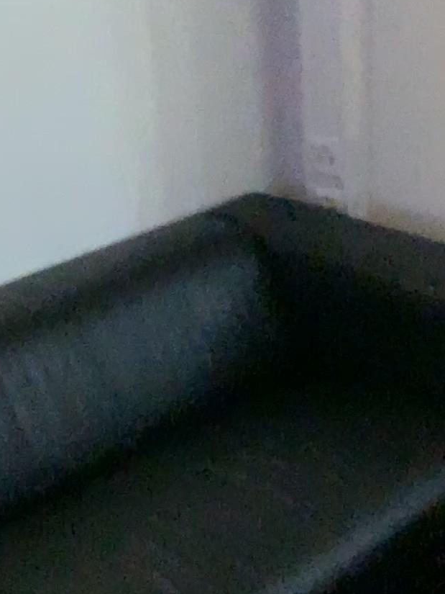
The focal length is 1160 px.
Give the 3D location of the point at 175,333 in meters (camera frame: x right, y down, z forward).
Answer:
(-0.09, 0.07, 2.24)

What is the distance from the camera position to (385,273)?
7.34 ft

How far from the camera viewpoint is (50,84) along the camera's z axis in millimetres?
2234

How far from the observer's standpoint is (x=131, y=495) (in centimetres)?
199

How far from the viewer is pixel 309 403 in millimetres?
2249

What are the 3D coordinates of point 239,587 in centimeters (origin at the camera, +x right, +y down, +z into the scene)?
(3, 43, 171)

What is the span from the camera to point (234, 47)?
100 inches

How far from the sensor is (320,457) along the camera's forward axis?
2.03m

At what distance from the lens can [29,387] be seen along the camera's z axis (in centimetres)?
204

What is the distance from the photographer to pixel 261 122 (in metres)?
2.68

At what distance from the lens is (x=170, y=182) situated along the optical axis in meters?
2.51
